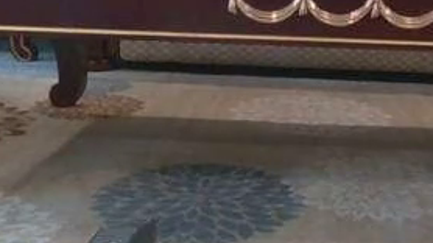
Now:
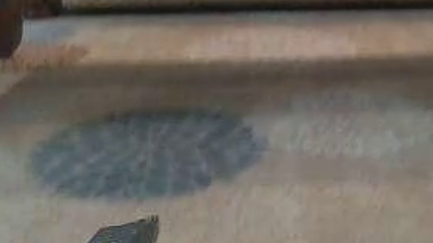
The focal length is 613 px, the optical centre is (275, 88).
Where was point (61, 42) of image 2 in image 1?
[119, 94]
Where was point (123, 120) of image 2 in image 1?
[176, 172]
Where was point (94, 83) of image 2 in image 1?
[149, 135]
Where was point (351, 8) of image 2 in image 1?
[386, 78]
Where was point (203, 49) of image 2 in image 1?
[247, 109]
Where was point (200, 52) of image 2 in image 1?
[244, 112]
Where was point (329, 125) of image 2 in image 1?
[358, 190]
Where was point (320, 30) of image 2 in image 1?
[355, 98]
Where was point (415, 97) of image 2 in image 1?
out of view
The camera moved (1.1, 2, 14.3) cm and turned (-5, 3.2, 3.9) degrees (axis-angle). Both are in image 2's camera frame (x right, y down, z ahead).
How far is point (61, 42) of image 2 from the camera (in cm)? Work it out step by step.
Same point in image 1: (119, 94)
Lens distortion: small
Without the rotation = (119, 94) rotated by (5, -3.2, -3.9) degrees = (81, 52)
Parallax in x = 81 - 61 = 20 px
Pixels from centre = 81 - 275 = -194 px
Depth = (focal length * move right - pixels from centre * move ahead) / parallax = (613 * 1.1 - (-194) * 14.3) / 20 = (674.3 - (-2774.2)) / 20 = 3448.5 / 20 = 172.4 cm
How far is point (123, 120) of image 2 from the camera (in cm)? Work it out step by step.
Same point in image 1: (176, 172)
Lens distortion: small
Without the rotation = (176, 172) rotated by (5, -3.2, -3.9) degrees = (146, 126)
Parallax in x = 146 - 123 = 23 px
Pixels from centre = 146 - 275 = -129 px
Depth = (focal length * move right - pixels from centre * move ahead) / parallax = (613 * 1.1 - (-129) * 14.3) / 23 = (674.3 - (-1844.7)) / 23 = 2519 / 23 = 109.5 cm
